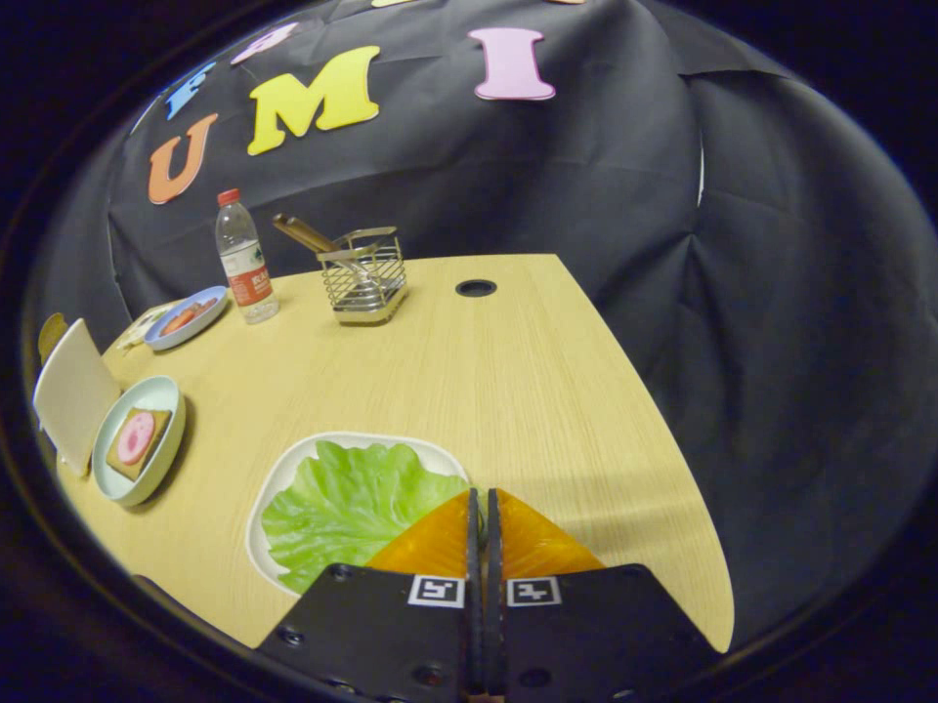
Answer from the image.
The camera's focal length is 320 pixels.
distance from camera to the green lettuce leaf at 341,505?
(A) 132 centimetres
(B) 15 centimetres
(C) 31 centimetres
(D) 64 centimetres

(B) 15 centimetres

